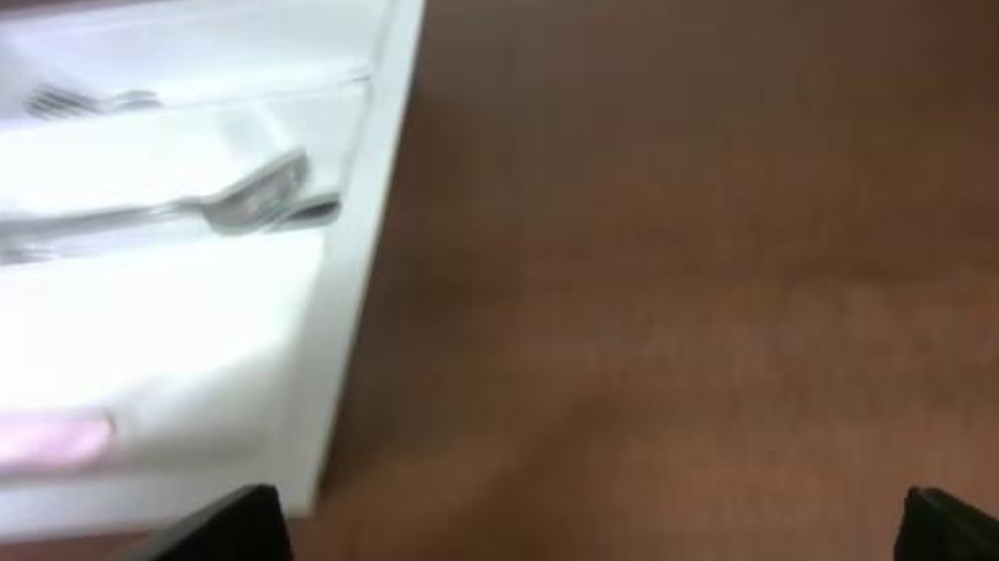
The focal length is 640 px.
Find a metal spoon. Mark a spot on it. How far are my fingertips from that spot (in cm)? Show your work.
Where the fingertips would meet: pixel (583, 517), depth ≈ 9.5 cm
Metal spoon: pixel (237, 212), depth ≈ 31.8 cm
Ahead = object depth - fingertip depth = 31.8 - 9.5 = 22.3 cm
Right of the fingertips ≈ -17.3 cm
Down from the fingertips ≈ -7.0 cm
Distance = √(ahead² + right² + down²) = √(22.3² + (-17.3)² + (-7.0)²) = 29.1 cm
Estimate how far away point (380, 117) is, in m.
0.28
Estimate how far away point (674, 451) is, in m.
0.22
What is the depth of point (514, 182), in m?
0.32
